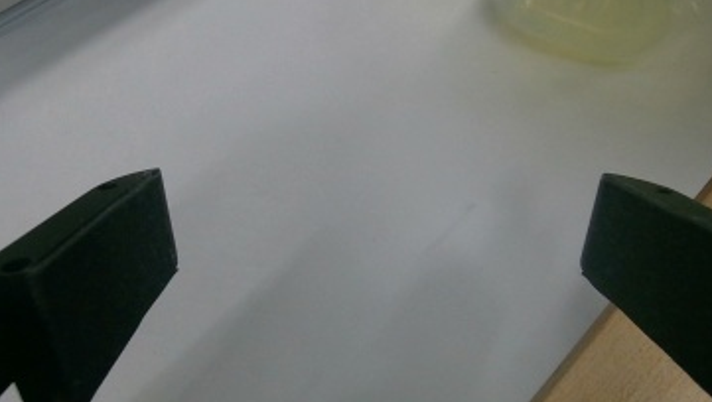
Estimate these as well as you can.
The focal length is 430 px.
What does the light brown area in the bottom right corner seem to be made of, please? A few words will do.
Wood or wood-effect material
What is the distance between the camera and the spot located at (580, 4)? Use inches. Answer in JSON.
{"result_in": 6.6}
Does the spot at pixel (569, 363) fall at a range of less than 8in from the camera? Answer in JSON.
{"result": true}
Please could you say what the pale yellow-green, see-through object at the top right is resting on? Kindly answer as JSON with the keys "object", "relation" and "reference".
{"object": "pale yellow-green see-through object", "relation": "on", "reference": "white surface"}
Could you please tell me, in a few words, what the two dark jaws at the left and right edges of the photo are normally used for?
Gripping and holding objects
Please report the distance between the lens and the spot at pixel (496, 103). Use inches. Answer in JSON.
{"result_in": 5.9}
